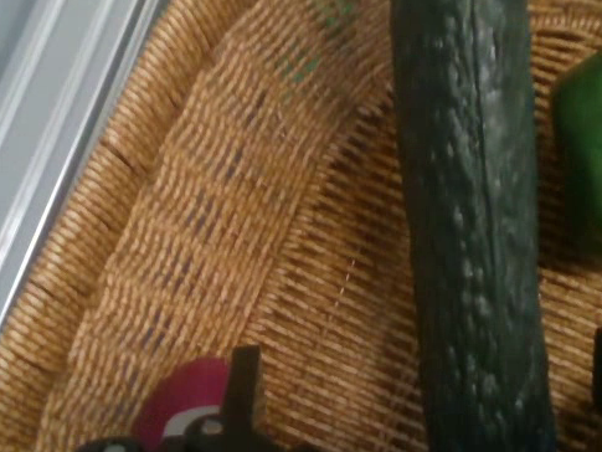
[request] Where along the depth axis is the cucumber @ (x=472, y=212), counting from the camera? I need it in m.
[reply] It's 0.20 metres away.
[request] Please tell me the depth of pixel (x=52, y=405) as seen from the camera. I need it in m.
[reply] 0.23 metres from the camera.
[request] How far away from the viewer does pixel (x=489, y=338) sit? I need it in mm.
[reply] Roughly 196 millimetres from the viewpoint.
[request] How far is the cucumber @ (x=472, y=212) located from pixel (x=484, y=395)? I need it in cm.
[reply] It's about 5 centimetres.
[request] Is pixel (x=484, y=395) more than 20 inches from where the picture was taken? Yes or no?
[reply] no
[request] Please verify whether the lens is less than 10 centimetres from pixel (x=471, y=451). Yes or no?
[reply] no
